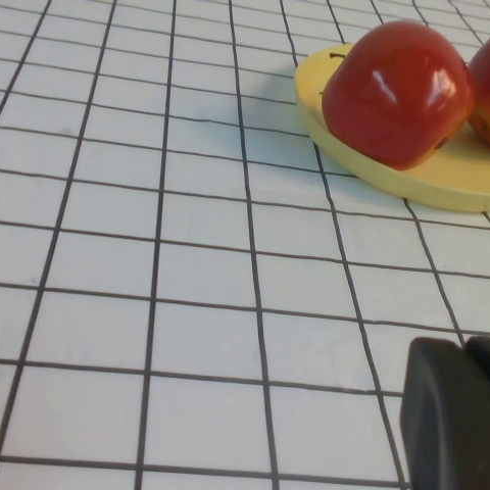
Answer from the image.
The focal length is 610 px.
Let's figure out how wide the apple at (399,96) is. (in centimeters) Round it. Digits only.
7

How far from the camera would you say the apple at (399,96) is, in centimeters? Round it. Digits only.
33

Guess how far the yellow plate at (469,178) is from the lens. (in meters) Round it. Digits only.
0.39

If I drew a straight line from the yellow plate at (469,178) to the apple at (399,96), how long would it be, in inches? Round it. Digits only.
4

